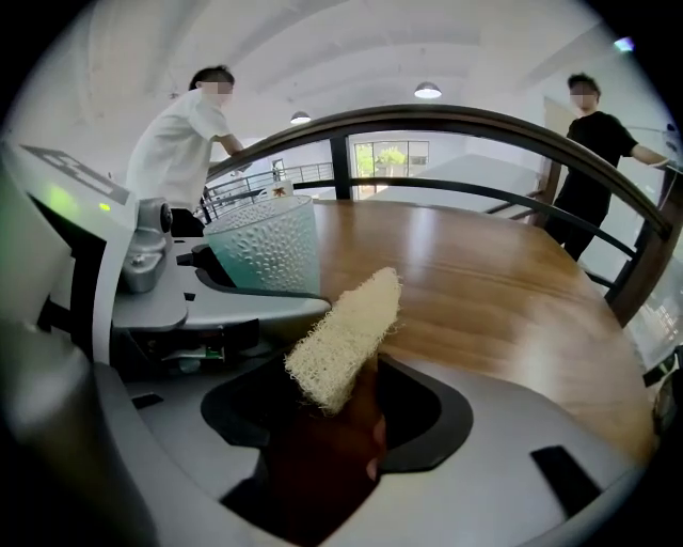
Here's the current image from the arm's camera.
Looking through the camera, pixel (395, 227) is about 0.285 meters away.
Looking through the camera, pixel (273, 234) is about 0.080 meters away.
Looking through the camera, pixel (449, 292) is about 0.141 meters away.
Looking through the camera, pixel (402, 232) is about 0.263 meters away.
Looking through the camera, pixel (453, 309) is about 0.125 meters away.
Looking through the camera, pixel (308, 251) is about 0.099 meters away.
